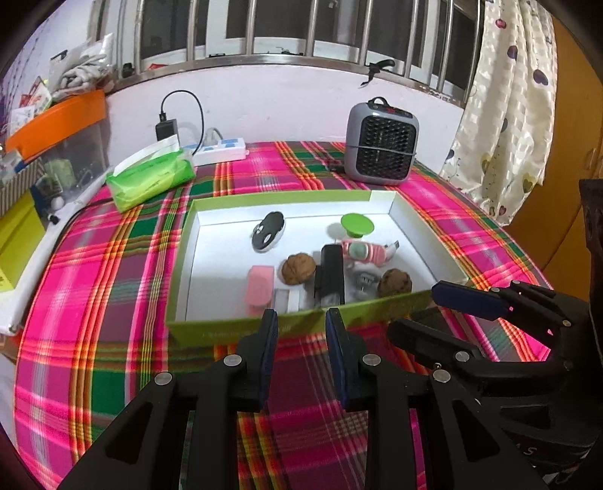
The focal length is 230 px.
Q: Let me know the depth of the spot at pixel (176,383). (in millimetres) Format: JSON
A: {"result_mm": 64}
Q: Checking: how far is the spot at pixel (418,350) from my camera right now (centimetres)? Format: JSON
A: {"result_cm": 9.6}
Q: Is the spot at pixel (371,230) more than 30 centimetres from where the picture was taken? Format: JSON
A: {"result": false}
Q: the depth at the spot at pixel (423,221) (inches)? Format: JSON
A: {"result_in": 8.8}
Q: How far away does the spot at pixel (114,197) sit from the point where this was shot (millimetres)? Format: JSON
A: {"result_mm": 242}
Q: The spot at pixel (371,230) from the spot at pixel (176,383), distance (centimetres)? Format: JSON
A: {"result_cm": 19.8}
